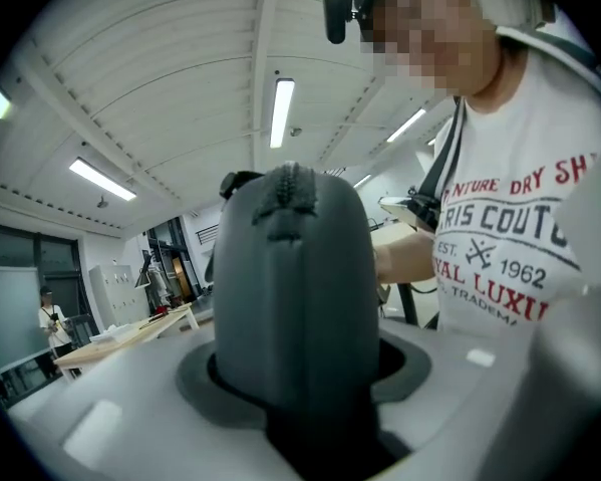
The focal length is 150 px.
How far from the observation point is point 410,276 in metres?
0.275

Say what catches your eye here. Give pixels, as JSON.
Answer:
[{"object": "case", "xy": [293, 284]}]

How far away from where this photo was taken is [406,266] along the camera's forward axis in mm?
275

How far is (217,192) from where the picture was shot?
348.4 centimetres

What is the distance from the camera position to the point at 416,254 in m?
0.270
